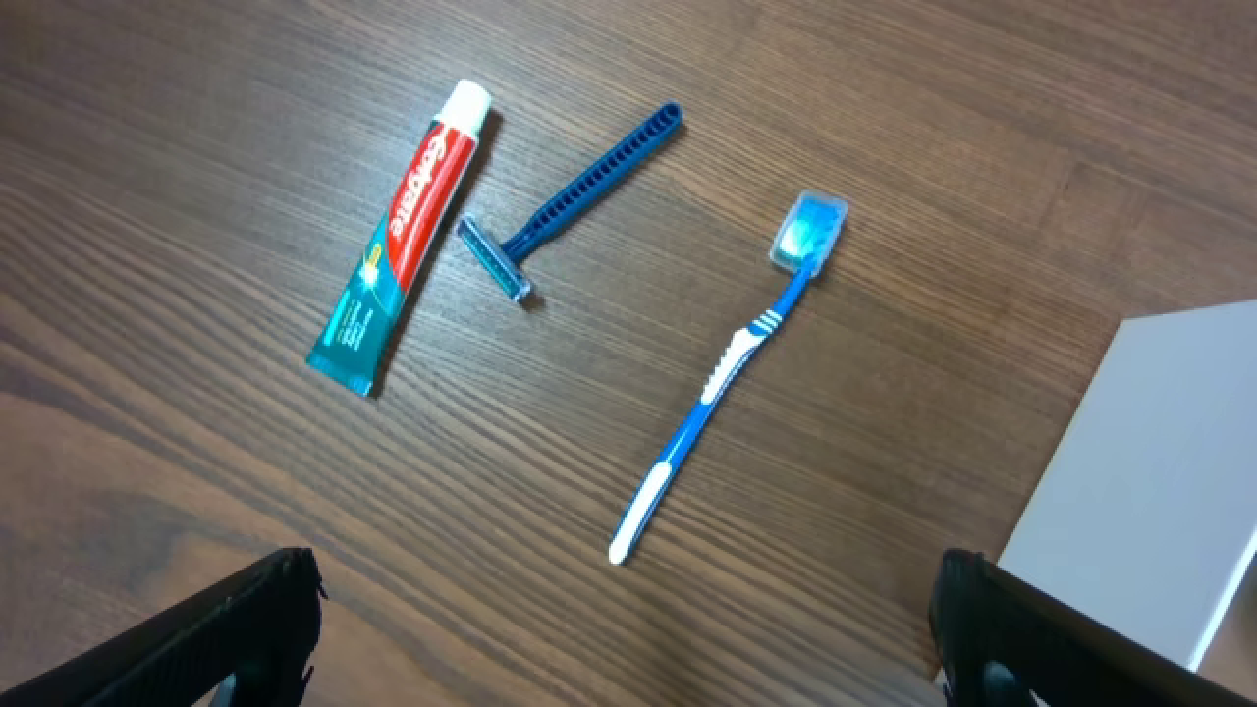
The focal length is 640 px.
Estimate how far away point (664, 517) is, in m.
0.283
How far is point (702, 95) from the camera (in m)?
0.297
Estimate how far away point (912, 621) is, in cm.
27.9
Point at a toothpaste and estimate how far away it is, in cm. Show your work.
Location: (346, 354)
Endpoints: (336, 379), (487, 93)
Size in the image = √((487 - 336)² + (379 - 93)²) = 323 px
Actual size ≈ 14.4 cm
Distance from the camera = focal length · actual size / size in the image = 640 · 14.4 / 323 = 28.5 cm
